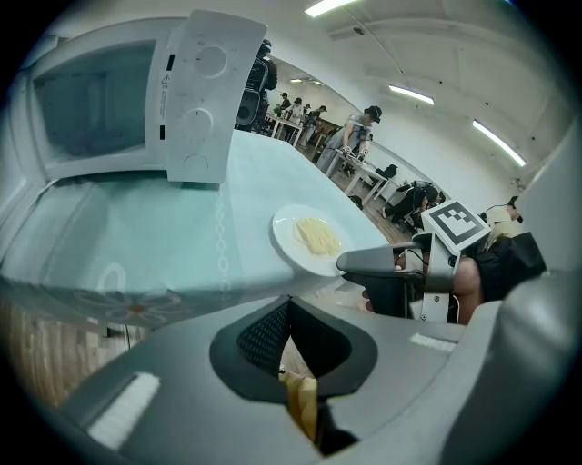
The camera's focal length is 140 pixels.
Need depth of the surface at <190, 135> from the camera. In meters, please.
0.14 meters.
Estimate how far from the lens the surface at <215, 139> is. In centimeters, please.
16 centimeters.
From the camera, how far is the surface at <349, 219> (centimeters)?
35 centimeters.
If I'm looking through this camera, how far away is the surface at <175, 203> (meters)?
0.17 meters.
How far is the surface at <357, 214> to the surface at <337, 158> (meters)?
1.91 meters.
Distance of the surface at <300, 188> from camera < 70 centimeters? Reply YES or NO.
YES.
